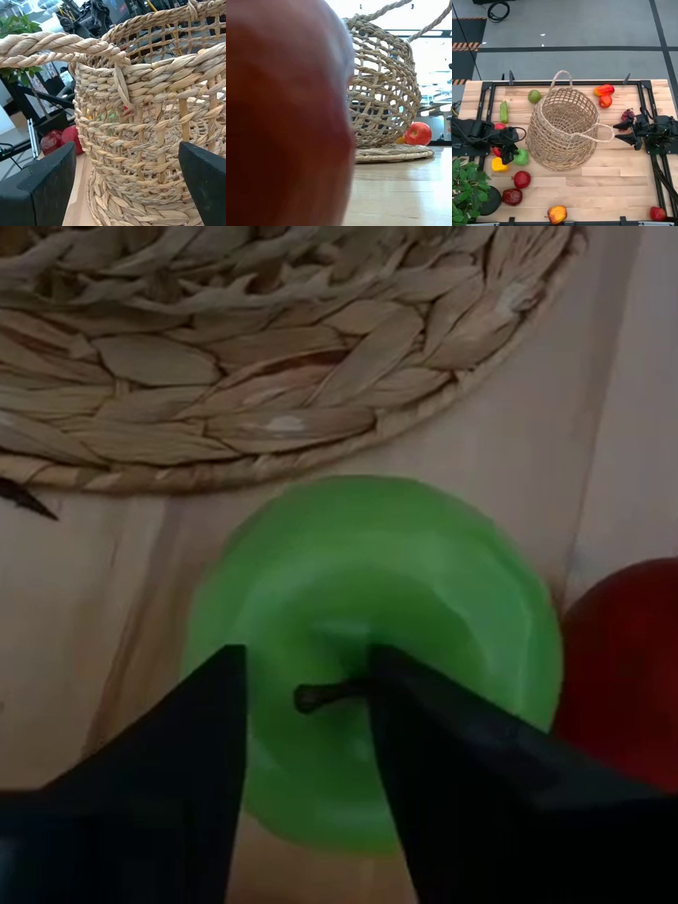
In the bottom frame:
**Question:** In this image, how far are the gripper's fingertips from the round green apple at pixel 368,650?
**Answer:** 1.1 centimetres.

